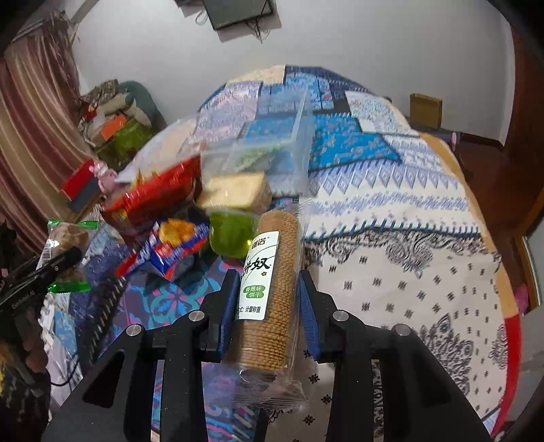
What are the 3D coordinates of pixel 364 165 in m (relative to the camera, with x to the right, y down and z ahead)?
(0.122, -0.074, 0.232)

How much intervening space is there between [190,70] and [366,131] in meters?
1.48

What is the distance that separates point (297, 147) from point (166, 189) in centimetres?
13.6

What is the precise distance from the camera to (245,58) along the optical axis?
106.2 cm

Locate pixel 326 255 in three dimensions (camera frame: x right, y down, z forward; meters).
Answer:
(0.052, 0.025, 0.176)

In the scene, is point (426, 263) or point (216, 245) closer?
point (426, 263)

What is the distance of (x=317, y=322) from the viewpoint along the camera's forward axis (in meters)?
0.07

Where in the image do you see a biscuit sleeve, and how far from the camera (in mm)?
(274,283), 103 mm

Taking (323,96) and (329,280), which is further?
(323,96)

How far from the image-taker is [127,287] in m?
0.21

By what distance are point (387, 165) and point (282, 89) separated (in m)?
0.41

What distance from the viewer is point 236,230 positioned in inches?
7.33

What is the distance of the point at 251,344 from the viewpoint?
82 millimetres

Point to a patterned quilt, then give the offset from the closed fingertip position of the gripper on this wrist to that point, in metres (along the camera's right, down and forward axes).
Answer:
[390, 217], offset (0.118, -0.044, 0.047)

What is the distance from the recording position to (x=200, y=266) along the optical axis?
0.675 ft

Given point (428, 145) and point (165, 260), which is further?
point (428, 145)

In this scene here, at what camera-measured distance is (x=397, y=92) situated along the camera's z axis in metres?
1.00

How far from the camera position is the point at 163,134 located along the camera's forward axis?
90.9cm

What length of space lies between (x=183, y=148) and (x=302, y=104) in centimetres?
32.3

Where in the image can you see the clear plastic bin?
(272, 146)
